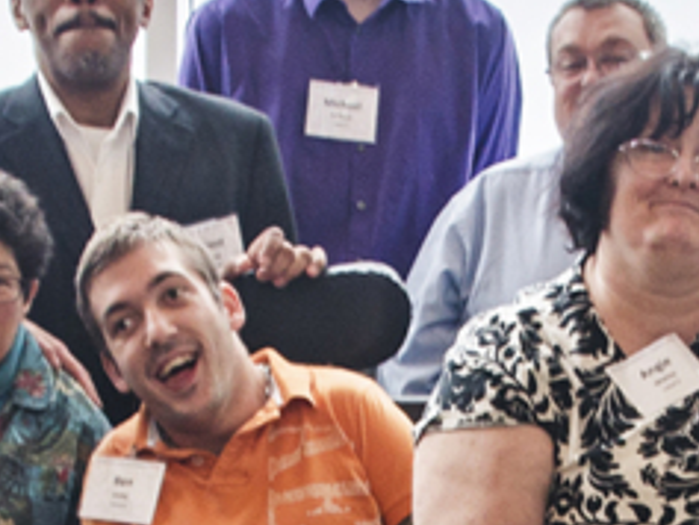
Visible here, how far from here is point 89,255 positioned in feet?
7.15

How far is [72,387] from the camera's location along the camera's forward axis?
2.28 metres

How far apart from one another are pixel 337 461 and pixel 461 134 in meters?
1.44

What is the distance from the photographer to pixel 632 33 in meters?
2.89

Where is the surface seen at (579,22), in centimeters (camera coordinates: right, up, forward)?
(51, 53, 293)

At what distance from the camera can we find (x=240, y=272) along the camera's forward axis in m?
2.44

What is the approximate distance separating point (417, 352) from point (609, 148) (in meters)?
1.31

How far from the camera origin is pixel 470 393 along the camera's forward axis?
181cm

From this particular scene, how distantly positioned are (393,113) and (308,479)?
1.41 m

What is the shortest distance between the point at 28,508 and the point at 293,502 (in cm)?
41

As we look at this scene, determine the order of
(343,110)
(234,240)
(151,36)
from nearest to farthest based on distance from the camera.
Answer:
(234,240), (343,110), (151,36)

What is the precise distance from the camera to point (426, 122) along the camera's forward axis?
3348 mm

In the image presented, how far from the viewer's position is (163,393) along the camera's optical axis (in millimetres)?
2083

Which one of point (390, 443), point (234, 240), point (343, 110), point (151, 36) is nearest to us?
point (390, 443)

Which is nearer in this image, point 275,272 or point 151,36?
point 275,272

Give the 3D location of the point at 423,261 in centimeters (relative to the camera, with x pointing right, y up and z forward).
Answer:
(18, 0, 314)

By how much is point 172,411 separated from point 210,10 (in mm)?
1560

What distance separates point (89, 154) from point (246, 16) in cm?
79

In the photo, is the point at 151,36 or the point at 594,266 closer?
the point at 594,266

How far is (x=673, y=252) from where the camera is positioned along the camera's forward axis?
5.76 feet

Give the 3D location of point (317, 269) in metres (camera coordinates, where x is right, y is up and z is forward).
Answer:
(-0.05, -0.01, 2.44)

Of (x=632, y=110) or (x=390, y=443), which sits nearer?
(x=632, y=110)

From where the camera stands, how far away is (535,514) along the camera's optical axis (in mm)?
1771
